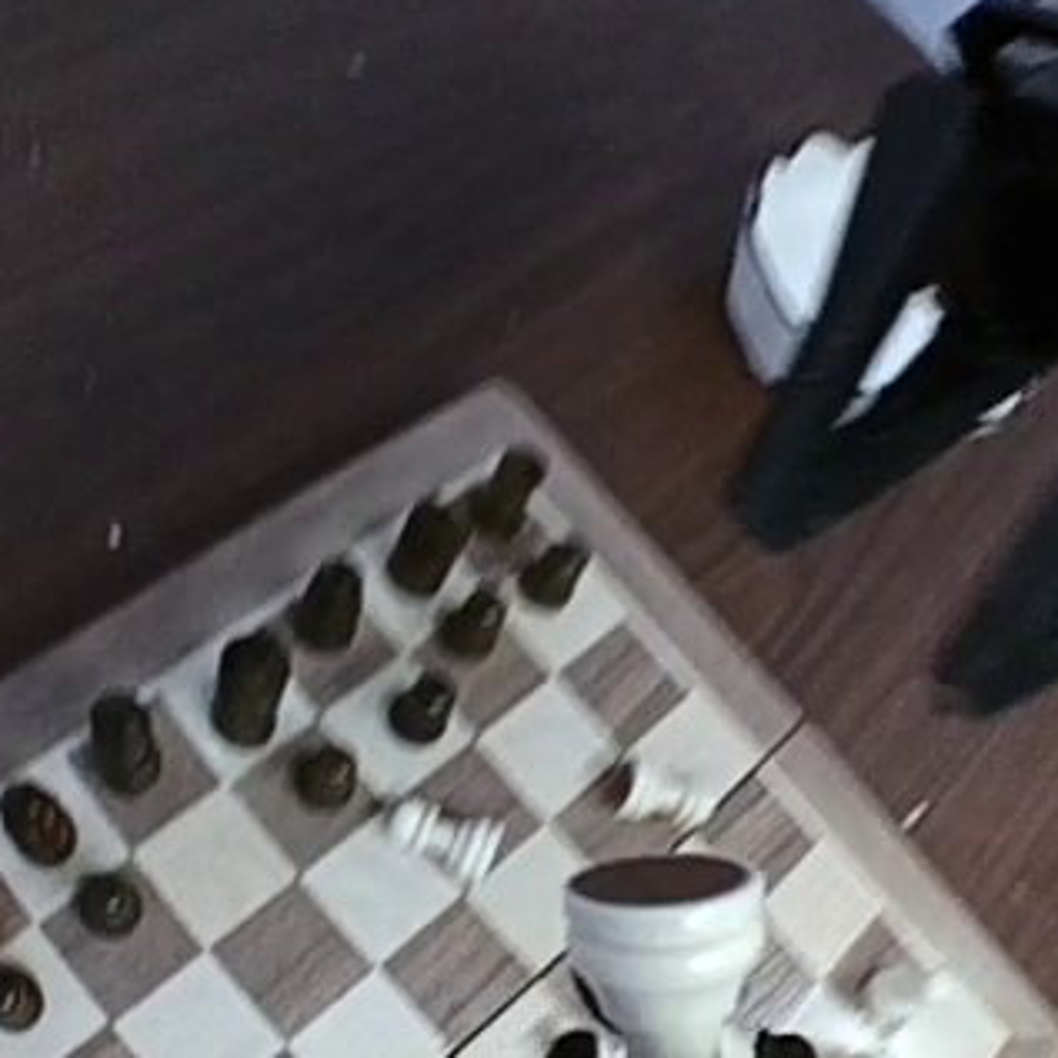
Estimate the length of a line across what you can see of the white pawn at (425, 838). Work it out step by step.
Real size ~ 2.9 cm
Edge pixels: (384, 827), (497, 858)
Size in the image = sqrt((497 - 384)**2 + (858 - 827)**2) = 117 px
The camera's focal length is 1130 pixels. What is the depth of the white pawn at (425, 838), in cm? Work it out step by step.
Distance = focal length * real size / size in the image = 1130 * 2.9 / 117 = 28.0 cm
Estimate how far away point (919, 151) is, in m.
0.17
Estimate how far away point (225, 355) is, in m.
0.34
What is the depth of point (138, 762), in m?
0.24
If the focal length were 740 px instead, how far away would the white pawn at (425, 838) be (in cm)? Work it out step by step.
Distance = focal length * real size / size in the image = 740 * 2.9 / 117 = 18.3 cm
